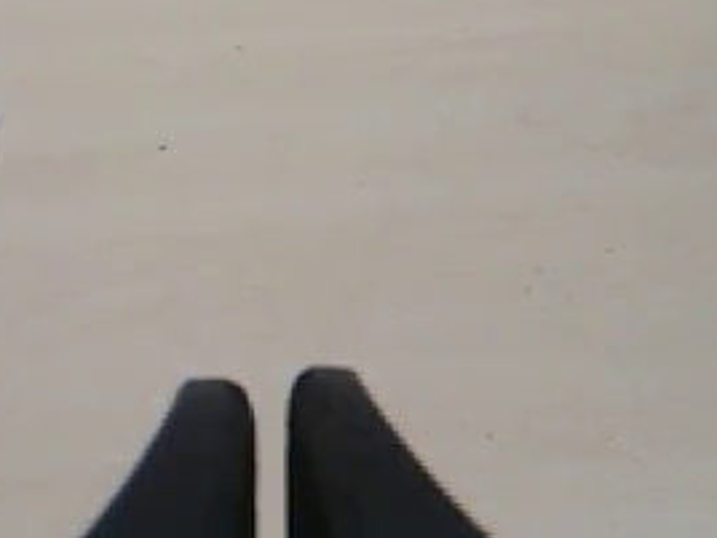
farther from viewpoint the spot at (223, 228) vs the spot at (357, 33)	The spot at (357, 33)
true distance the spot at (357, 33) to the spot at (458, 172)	108 mm
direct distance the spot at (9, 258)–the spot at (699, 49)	283 mm
